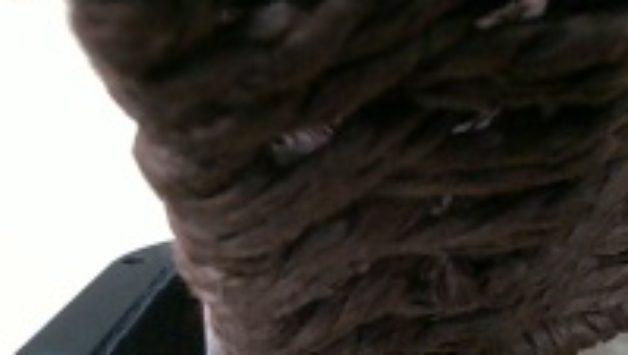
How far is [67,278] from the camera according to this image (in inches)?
4.39

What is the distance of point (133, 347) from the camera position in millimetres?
70

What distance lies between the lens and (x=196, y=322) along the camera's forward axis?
0.09 metres

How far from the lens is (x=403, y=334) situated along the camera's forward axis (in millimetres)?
66

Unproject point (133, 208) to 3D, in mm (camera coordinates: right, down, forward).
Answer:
(-31, 6, 120)

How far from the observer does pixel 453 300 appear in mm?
61

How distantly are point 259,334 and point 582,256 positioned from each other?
34 mm

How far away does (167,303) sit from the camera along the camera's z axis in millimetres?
79

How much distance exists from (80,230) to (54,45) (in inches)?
1.77

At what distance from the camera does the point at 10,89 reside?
5.44 inches

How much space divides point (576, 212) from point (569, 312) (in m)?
0.03

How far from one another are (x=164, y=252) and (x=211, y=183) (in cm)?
4.9

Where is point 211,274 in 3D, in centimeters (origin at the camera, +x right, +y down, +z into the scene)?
(-0.7, 0.7, 4.7)

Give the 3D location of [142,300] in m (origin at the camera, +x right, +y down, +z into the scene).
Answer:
(-0.018, 0.013, 0.075)

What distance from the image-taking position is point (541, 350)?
0.08 metres

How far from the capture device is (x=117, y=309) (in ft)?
0.24
